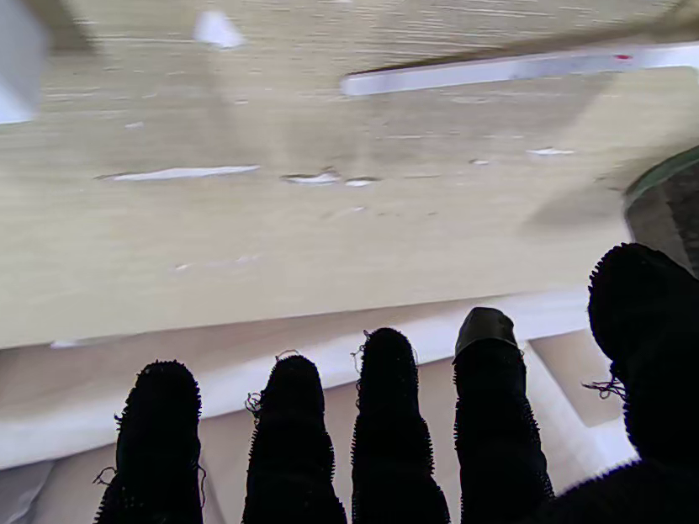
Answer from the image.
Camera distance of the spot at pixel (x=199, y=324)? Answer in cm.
Maybe 53.8 cm.
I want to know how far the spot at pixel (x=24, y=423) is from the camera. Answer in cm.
Depth: 56.0 cm.
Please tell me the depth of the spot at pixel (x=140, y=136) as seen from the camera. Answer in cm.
Looks like 19.5 cm.
